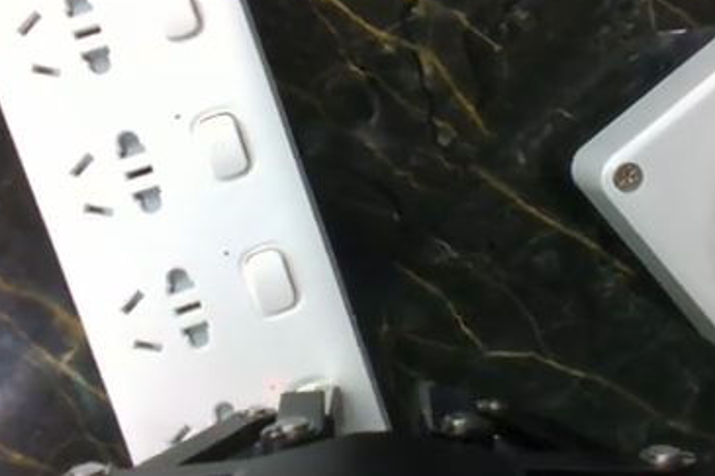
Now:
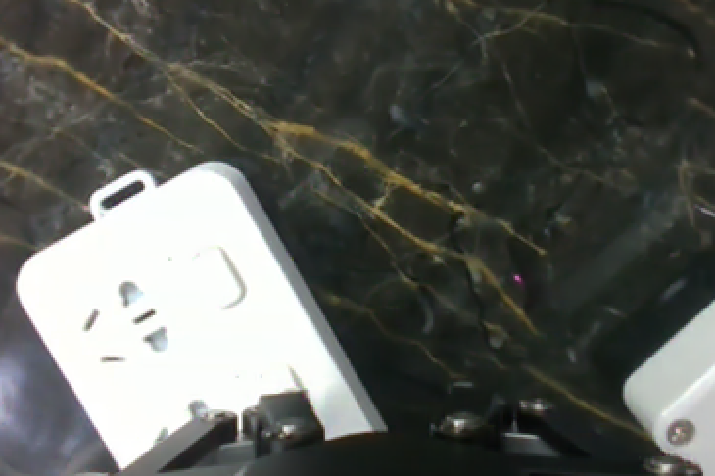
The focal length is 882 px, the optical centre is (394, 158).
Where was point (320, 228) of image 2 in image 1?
[267, 6]
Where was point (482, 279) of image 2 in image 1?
[434, 72]
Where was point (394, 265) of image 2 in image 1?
[343, 52]
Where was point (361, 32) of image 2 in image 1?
out of view
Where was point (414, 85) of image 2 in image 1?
out of view
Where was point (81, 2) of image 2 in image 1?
out of view
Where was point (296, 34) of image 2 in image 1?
out of view
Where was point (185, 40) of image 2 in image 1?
out of view
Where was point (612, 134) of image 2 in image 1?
out of view
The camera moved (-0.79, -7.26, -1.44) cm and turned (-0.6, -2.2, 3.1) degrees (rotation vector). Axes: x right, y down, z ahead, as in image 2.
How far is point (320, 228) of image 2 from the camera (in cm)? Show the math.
In image 1: (267, 6)
Lens distortion: small
With the camera's turn undone = (267, 6) rotated by (0.6, 2.2, -3.1) degrees = (293, 3)
Parallax in y = 3 - 228 = -225 px
Pixels from centre = 3 - 158 = -155 px
Depth = (focal length * move down - pixels from centre * move ahead) / parallax = (882 * (-7.26) - (-155) * (-1.44)) / (-225) = (-6403.32 - 223.2) / (-225) = -6626.52 / (-225) = 29.5 cm
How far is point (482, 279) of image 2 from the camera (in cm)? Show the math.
In image 1: (434, 72)
Lens distortion: small
With the camera's turn undone = (434, 72) rotated by (0.6, 2.2, -3.1) degrees = (463, 59)
Parallax in y = 59 - 279 = -220 px
Pixels from centre = 59 - 158 = -99 px
Depth = (focal length * move down - pixels from centre * move ahead) / parallax = (882 * (-7.26) - (-99) * (-1.44)) / (-220) = (-6403.32 - 142.56) / (-220) = -6545.88 / (-220) = 29.8 cm
